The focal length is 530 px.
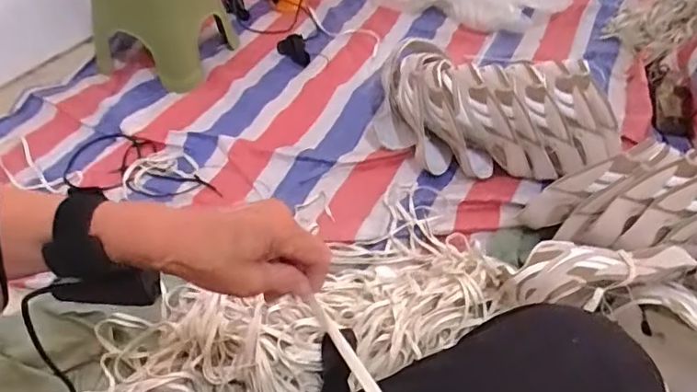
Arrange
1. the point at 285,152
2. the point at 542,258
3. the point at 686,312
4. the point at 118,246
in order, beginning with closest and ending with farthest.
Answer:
the point at 118,246, the point at 686,312, the point at 542,258, the point at 285,152

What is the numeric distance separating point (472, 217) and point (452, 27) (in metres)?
0.78

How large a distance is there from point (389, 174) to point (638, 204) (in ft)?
1.46

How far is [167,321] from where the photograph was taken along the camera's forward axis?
2.547 ft

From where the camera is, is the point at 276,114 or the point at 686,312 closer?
the point at 686,312

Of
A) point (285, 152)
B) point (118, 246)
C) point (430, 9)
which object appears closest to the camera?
point (118, 246)

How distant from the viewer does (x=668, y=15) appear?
131.9cm

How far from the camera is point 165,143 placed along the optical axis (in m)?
1.19

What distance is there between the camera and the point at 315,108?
126.7 cm

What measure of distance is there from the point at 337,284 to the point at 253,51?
847mm

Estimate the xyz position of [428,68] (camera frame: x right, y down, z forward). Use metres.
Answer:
(0.159, -0.255, 1.069)

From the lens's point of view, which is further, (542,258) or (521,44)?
(521,44)

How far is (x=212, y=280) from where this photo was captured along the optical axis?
34.9 centimetres

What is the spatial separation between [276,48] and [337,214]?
63.3cm

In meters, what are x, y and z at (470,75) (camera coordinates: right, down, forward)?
(0.238, -0.234, 1.042)

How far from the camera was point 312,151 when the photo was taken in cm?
111.5

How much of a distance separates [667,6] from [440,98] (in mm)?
744

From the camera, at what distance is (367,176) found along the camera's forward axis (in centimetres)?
107.7

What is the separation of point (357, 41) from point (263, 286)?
119.1 cm

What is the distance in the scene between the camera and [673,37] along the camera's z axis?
1.30 metres

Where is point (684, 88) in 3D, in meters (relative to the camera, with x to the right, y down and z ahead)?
(0.813, -0.259, 1.293)

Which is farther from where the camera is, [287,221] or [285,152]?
[285,152]

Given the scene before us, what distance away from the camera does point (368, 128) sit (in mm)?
1170
